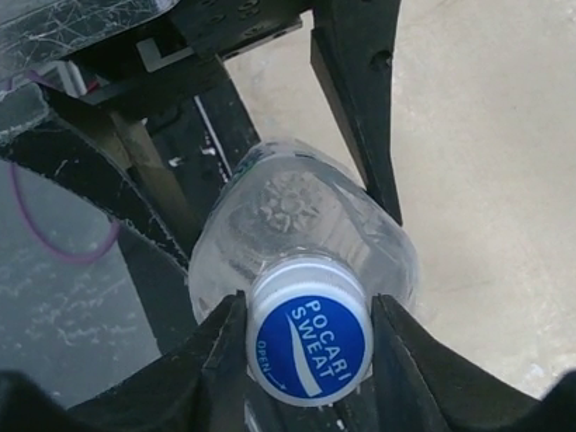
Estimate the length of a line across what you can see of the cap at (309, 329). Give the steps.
Physical size ~ 3.3 cm
Endpoints: (309, 255), (309, 406)
Size in pixels = 406 - 255 = 151 px
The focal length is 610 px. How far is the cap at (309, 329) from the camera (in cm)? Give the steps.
Depth = focal length * physical size / size in pixels = 610 * 3.3 / 151 = 13.3 cm
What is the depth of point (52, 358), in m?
0.513
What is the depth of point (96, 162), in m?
0.175
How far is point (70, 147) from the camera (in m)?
0.165
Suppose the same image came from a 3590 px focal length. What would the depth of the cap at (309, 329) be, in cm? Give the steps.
Depth = focal length * physical size / size in pixels = 3590 * 3.3 / 151 = 78.5 cm
